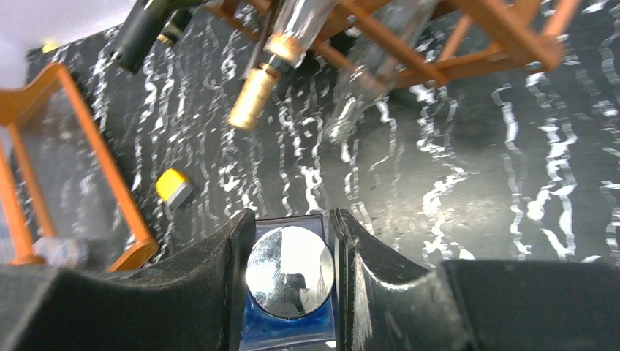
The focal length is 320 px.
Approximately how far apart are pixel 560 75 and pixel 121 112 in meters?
0.692

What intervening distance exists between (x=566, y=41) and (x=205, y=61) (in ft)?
1.717

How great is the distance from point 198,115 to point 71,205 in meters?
0.303

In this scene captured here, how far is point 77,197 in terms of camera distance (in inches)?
22.87

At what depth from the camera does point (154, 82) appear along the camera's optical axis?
59.0cm

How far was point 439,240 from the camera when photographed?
1.197 feet

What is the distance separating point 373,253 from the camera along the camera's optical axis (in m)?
0.089

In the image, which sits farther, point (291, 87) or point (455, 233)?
point (291, 87)

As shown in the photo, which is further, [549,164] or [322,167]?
[322,167]

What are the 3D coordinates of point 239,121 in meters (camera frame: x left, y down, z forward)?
(0.075, -0.061, 0.334)

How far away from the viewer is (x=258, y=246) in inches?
4.76

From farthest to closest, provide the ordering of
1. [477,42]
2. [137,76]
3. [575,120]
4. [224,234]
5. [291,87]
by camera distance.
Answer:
[137,76] → [291,87] → [477,42] → [575,120] → [224,234]

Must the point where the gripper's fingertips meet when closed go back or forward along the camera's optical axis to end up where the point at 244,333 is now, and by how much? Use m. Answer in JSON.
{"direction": "back", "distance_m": 0.029}

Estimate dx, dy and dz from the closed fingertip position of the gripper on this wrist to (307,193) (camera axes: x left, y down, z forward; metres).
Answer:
(-0.004, 0.002, 0.285)

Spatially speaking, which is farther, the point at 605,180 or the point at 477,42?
the point at 477,42

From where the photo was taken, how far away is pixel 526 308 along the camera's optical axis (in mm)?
31

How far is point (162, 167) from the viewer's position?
534mm

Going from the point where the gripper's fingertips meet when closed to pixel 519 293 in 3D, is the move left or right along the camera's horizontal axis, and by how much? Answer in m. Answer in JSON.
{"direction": "right", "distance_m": 0.029}

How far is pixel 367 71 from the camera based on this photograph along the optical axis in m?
0.347

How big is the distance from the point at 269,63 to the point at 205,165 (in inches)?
12.00

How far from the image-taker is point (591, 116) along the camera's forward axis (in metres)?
0.341

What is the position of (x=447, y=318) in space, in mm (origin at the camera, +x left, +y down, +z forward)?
(-14, 15, 33)

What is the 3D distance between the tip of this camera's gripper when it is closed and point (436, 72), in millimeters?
242

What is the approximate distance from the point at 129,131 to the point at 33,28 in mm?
382

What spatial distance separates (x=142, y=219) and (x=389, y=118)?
40.6cm

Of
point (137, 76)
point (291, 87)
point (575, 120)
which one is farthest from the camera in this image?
point (137, 76)

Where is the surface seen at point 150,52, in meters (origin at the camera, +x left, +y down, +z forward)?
(0.311, -0.247, 0.613)
